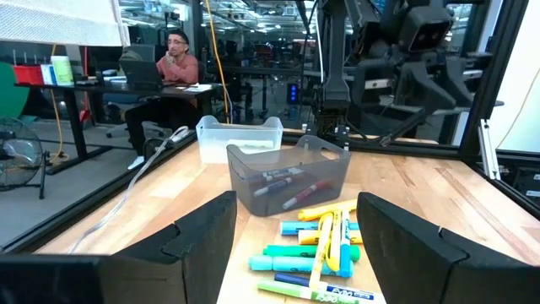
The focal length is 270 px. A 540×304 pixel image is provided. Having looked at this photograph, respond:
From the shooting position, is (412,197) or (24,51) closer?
(412,197)

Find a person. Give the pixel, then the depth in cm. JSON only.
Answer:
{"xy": [169, 68], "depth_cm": 240.5}

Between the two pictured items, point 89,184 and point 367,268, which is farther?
point 89,184

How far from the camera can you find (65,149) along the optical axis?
9.504ft

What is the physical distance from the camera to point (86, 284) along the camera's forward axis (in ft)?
0.117

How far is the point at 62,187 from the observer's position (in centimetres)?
221.4

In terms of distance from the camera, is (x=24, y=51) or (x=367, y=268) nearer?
(x=367, y=268)

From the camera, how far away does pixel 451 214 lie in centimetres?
45.9

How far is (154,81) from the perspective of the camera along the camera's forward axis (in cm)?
223.7

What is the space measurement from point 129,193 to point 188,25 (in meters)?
3.574

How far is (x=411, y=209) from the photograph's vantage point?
0.471m

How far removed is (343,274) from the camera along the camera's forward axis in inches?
11.95

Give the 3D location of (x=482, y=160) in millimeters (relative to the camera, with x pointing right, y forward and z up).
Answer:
(537, 692, -12)

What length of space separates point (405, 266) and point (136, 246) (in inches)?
2.72

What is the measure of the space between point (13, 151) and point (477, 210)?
2.935 meters

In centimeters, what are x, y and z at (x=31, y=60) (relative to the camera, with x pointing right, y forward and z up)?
(-259.0, 291.3, 102.0)

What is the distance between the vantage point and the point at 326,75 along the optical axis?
69.2 centimetres

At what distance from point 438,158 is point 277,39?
3.471 meters
